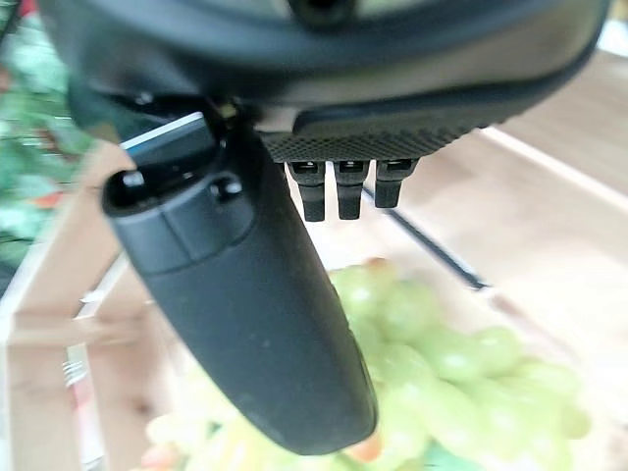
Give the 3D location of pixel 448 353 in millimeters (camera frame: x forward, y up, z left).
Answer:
(151, -56, -69)

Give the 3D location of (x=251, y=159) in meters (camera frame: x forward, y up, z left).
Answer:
(0.060, 0.017, 0.012)

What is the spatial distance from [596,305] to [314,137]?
20.9cm

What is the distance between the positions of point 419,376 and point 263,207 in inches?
4.71

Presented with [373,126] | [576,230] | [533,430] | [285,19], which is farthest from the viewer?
[576,230]

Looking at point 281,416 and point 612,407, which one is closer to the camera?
point 281,416

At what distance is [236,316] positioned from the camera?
0.229 feet

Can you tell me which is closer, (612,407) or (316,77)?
(316,77)

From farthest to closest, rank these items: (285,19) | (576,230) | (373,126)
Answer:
1. (576,230)
2. (373,126)
3. (285,19)

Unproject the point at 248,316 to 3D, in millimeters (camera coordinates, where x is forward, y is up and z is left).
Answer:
(71, -17, 15)

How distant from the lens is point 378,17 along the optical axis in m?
0.044

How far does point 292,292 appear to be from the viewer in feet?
0.242

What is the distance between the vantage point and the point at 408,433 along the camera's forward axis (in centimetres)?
13.3

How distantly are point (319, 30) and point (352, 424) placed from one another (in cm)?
10.4

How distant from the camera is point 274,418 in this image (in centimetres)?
8.4

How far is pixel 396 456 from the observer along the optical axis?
0.434 feet

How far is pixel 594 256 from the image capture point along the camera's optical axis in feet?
0.597

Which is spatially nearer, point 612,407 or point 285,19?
point 285,19

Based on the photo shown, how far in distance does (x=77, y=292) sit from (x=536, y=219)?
0.408 metres

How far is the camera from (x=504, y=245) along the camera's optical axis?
212 mm

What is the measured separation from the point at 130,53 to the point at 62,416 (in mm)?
352

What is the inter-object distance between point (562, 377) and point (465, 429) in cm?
5.3

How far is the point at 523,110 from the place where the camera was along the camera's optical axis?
0.062 metres
